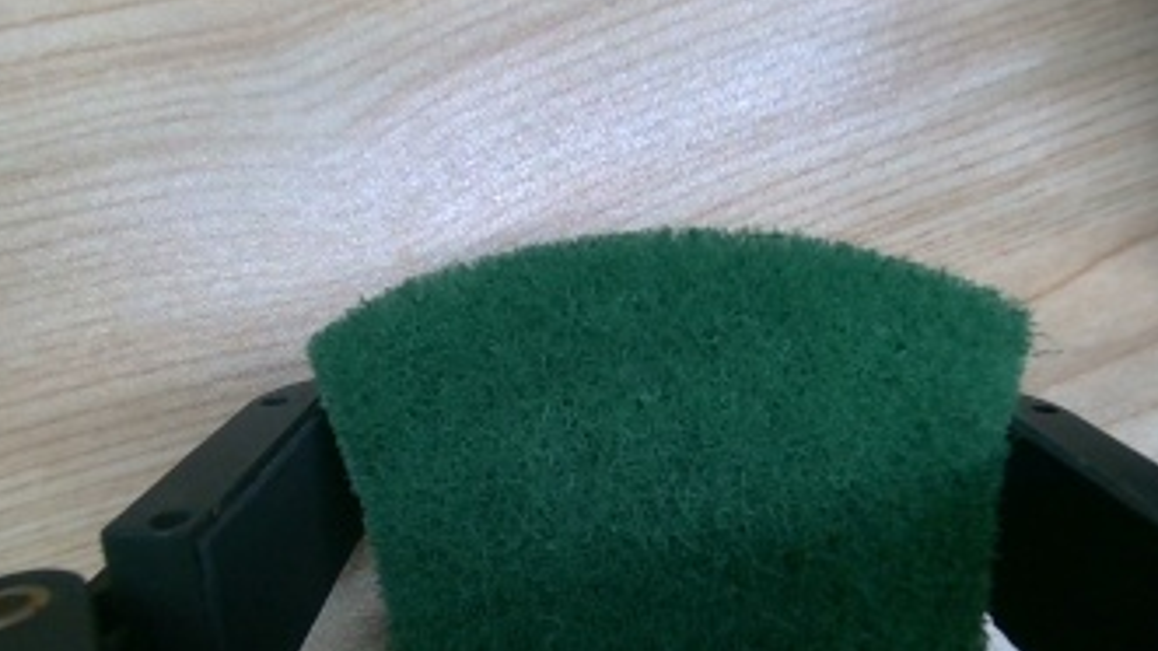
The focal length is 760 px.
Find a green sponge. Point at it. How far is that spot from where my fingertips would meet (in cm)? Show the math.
Where the fingertips would meet: pixel (638, 429), depth ≈ 11.4 cm
Green sponge: pixel (669, 421), depth ≈ 7.2 cm
Ahead = object depth − fingertip depth = 7.2 − 11.4 = -4.2 cm
Right of the fingertips ≈ -0.1 cm
Down from the fingertips ≈ -0.3 cm
Total distance = √(ahead² + right² + down²) = √((-4.2)² + (-0.1)² + (-0.3)²) = 4.2 cm
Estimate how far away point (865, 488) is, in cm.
6.5
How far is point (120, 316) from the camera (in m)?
0.105
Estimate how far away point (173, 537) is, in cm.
6.1
